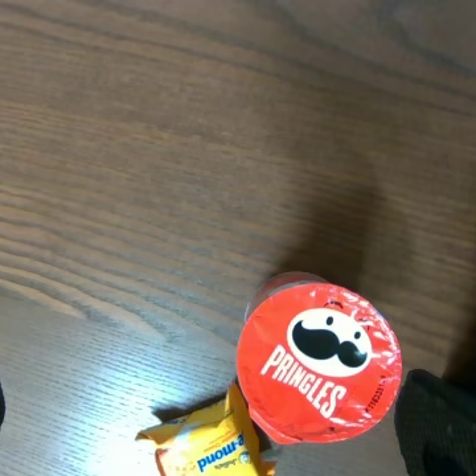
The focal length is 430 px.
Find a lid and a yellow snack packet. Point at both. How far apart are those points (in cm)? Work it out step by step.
Lid: pixel (317, 345), depth ≈ 19.0 cm
Yellow snack packet: pixel (206, 442), depth ≈ 26.3 cm
Offset in the image plane ≈ 9.1 cm
Depth offset = 26.3 - 19.0 = 7.3 cm
Distance = √(offset in the image plane² + depth offset²) = √(9.1² + 7.3²) = 11.7 cm
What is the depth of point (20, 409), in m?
0.312
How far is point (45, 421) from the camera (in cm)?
30.9
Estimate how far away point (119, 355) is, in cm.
30.2
